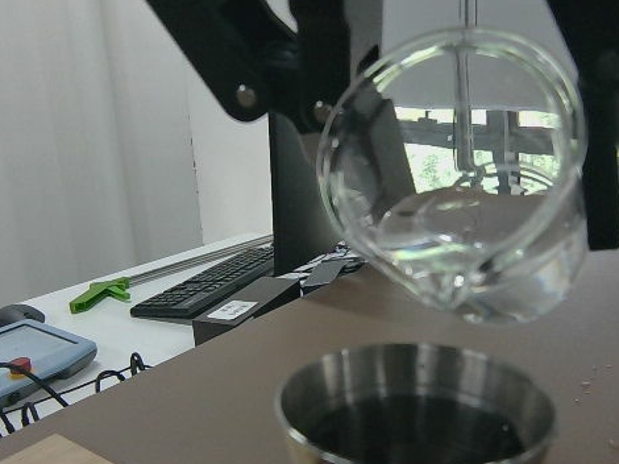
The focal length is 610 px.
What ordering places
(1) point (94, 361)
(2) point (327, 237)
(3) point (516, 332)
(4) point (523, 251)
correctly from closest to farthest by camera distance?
(4) point (523, 251)
(3) point (516, 332)
(1) point (94, 361)
(2) point (327, 237)

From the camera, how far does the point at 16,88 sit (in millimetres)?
2564

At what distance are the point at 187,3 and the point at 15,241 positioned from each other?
2.719 metres

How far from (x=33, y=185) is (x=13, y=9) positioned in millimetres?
687

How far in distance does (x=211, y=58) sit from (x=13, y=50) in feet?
8.966

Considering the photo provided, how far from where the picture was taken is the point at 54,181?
2.715 m

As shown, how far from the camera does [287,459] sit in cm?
52.7

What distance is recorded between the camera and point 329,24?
14.1cm

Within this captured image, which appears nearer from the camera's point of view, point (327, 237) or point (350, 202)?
point (350, 202)

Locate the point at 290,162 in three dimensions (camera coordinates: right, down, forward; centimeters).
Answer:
(-2.8, -10.4, 93.7)

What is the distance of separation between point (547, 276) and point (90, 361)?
0.965 meters

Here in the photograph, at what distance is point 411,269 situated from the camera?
0.129 metres

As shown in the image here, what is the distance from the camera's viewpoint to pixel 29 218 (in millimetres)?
2643

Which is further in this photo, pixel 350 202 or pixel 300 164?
pixel 300 164

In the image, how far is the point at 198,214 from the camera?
245.3 centimetres

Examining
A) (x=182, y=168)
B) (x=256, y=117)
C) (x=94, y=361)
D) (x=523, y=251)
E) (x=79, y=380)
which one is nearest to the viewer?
(x=523, y=251)

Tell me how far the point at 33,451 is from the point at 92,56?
85.69 inches

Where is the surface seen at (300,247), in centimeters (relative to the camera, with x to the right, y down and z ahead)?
(-1.3, 2.5, 99.4)

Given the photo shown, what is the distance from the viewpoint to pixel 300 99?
152 mm

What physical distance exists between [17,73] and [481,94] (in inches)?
109.32

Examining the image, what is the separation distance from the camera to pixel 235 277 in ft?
4.255

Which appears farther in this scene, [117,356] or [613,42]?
[117,356]

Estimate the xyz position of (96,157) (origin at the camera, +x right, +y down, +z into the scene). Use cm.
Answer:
(-85.2, -29.7, 254.6)
